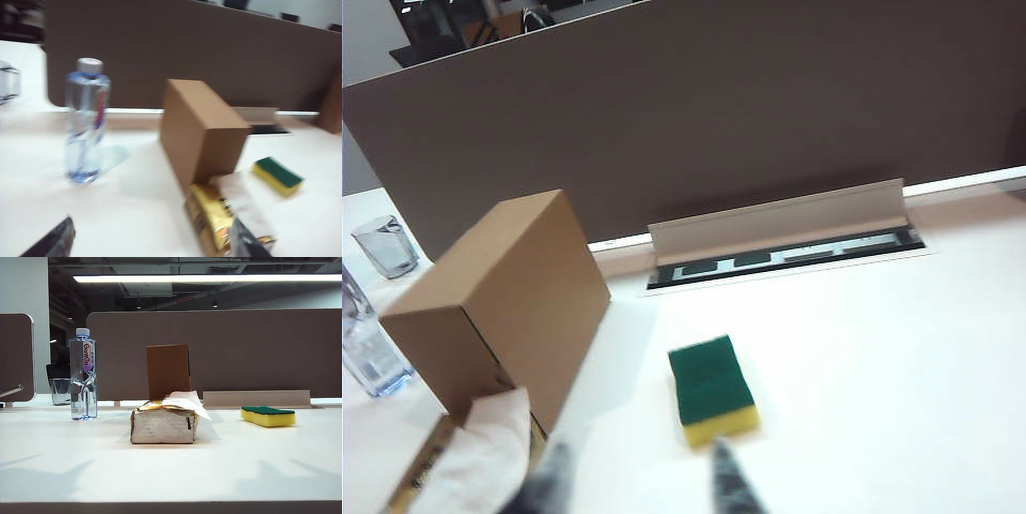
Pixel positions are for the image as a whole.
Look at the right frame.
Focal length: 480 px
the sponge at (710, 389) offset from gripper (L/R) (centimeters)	2.3 to the right
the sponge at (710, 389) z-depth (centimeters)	46.0
